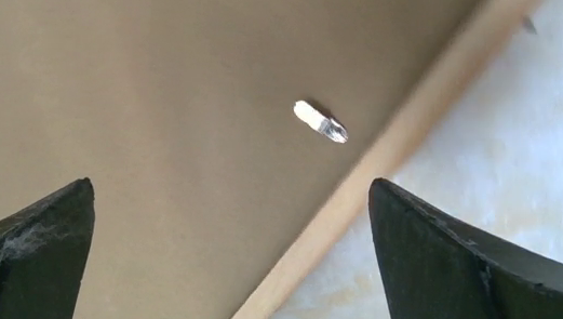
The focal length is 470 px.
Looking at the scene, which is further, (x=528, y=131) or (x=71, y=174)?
(x=71, y=174)

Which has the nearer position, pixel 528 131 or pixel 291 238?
pixel 528 131

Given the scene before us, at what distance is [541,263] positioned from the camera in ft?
0.29

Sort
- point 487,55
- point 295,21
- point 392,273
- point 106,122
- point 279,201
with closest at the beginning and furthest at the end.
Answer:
point 392,273 → point 487,55 → point 295,21 → point 279,201 → point 106,122

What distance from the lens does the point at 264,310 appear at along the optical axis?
0.26 meters

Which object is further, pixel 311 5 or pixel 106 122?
pixel 106 122

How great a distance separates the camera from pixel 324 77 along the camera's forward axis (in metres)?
0.21

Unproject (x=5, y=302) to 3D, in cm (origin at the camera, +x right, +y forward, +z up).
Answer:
(-5.4, 8.9, -2.8)

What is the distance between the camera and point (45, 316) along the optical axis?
0.11m

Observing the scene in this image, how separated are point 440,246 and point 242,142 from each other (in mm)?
145

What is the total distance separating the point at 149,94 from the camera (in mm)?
247

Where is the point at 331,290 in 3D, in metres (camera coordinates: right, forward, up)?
(0.024, 0.240, -0.064)

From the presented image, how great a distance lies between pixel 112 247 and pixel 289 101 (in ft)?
0.51

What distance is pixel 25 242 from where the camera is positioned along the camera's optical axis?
96 mm

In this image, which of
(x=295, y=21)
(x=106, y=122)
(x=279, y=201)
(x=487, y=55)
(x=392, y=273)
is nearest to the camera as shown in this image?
(x=392, y=273)

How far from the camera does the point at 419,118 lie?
0.20m

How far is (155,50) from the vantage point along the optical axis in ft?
0.78

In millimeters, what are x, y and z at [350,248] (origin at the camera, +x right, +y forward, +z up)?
(32, 229, -42)

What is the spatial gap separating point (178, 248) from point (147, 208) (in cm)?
2.9

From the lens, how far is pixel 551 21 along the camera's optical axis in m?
0.17

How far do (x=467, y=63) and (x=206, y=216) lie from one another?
0.492 ft

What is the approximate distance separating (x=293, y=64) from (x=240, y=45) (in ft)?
0.09

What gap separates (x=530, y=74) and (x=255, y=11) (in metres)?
0.12
